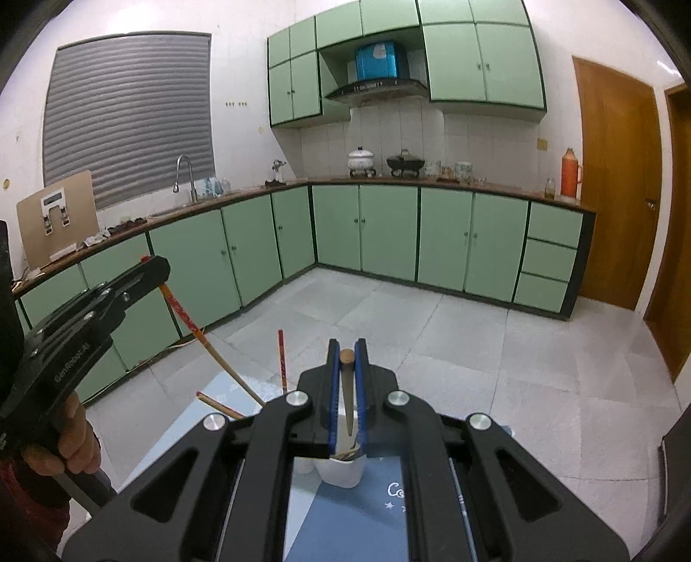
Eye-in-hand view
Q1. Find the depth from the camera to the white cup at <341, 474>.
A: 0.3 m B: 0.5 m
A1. A

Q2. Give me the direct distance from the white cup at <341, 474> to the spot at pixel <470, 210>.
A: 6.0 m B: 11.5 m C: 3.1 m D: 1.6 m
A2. D

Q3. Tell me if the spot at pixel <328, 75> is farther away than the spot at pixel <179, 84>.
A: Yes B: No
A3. A

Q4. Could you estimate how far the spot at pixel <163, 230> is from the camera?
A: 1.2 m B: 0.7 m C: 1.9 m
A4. A

